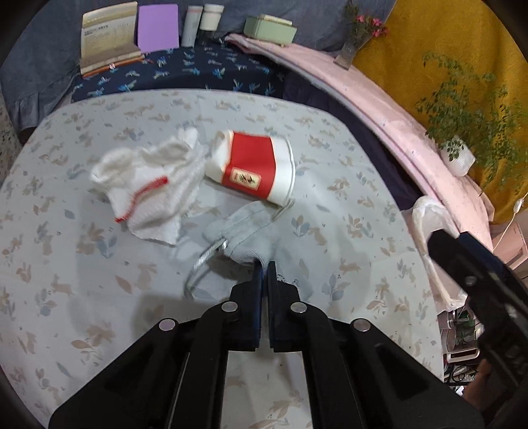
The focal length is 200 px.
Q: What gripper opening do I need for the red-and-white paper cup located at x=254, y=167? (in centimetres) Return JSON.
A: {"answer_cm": 8.5}
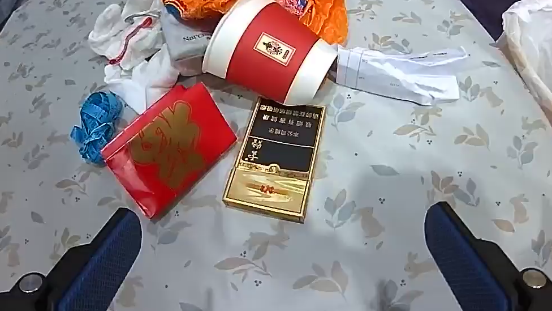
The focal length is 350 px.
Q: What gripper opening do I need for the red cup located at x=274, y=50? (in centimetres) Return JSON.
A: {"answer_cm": 8.7}
